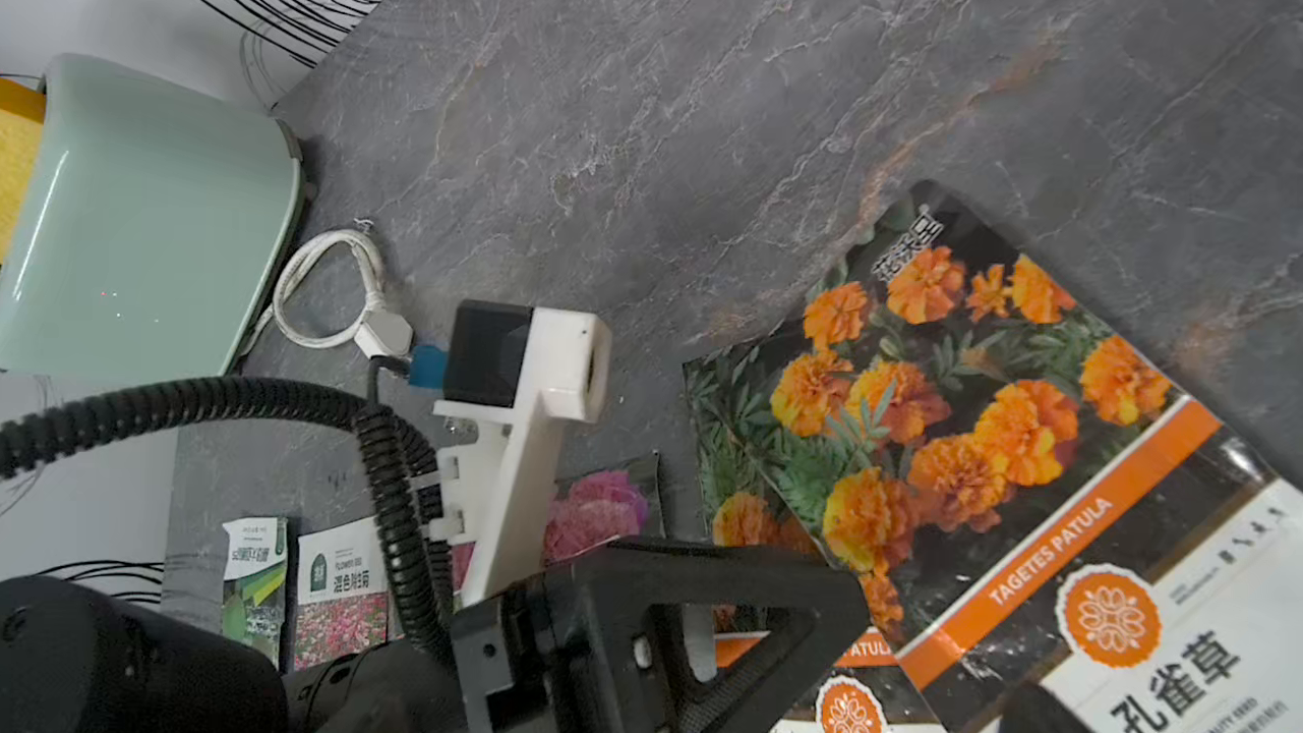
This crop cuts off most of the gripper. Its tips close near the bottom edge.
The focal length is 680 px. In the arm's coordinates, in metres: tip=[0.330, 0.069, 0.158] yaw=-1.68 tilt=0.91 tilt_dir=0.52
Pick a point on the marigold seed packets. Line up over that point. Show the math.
Marigold seed packets: pixel (1073, 481)
Where the gripper would land: (1002, 600)
Error right in the picture ≈ 0.023 m
Error up in the picture ≈ 0.033 m
Picture right, in the arm's axes = (cos(yaw), sin(yaw)) = (cos(-1.68), sin(-1.68)) = (-0.109, -0.994)
Picture up, in the arm's axes = (-sin(yaw), cos(yaw)) = (0.994, -0.109)
Move = error right · picture right + error up · picture up = 0.023 · (-0.109, -0.994) + 0.033 · (0.994, -0.109) = (0.030, -0.026) m
Target = tip + move = (0.330, 0.069) + (0.030, -0.026) = (0.360, 0.043) m
Distance to move = √(0.030² + (-0.026)²) = 0.040 m
Lined up before the move (within 0.02 m)? 0.040 ≥ 0.02, so no
